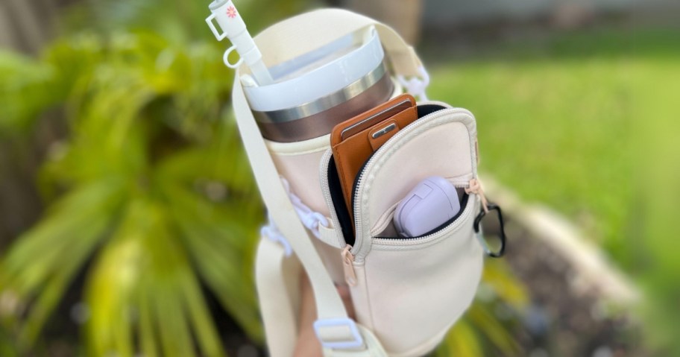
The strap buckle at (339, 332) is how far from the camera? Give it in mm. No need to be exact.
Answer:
Around 552 mm.
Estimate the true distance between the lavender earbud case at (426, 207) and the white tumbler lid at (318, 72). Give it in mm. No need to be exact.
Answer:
The distance is about 117 mm.
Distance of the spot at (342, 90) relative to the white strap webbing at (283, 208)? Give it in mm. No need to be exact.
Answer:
My estimate is 97 mm.
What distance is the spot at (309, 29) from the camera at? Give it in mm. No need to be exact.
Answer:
Estimated at 552 mm.
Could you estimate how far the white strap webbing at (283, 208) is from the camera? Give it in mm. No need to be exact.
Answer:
It's about 532 mm away.
